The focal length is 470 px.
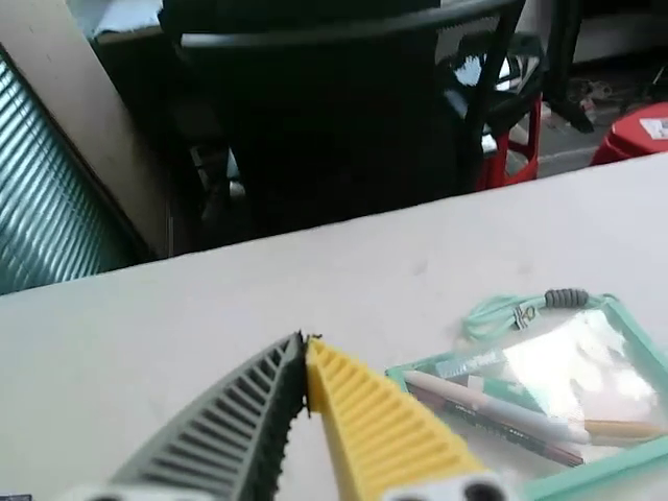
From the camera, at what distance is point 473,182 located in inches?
36.42

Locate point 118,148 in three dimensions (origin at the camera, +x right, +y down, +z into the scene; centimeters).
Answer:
(-54.1, -25.3, 118.1)

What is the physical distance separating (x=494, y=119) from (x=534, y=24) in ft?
3.315

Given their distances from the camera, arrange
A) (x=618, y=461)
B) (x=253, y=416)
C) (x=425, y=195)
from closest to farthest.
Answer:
(x=253, y=416), (x=618, y=461), (x=425, y=195)

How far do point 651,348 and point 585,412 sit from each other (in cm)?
8.5

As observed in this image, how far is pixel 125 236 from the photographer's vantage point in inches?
45.93

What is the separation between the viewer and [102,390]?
1.430ft

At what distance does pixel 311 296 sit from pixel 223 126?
354mm

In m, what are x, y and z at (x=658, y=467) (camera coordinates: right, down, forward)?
(0.229, 0.154, 0.332)

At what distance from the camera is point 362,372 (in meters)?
0.113

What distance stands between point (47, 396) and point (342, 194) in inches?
21.54

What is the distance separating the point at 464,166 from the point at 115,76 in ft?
3.592

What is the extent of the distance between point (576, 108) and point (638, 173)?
175.4 centimetres

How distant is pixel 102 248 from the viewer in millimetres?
1090

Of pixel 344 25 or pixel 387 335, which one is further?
pixel 344 25

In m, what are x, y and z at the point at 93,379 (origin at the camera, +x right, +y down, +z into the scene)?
(-0.228, 0.122, 0.446)

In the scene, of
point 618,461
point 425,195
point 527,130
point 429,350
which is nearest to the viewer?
point 618,461

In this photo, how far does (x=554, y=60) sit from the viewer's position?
6.639 feet

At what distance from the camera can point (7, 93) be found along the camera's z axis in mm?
852

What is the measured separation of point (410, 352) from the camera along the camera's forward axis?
0.425 m

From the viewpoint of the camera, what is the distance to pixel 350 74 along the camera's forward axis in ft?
2.109

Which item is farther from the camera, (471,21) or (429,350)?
(471,21)

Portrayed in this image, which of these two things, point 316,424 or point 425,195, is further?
point 425,195
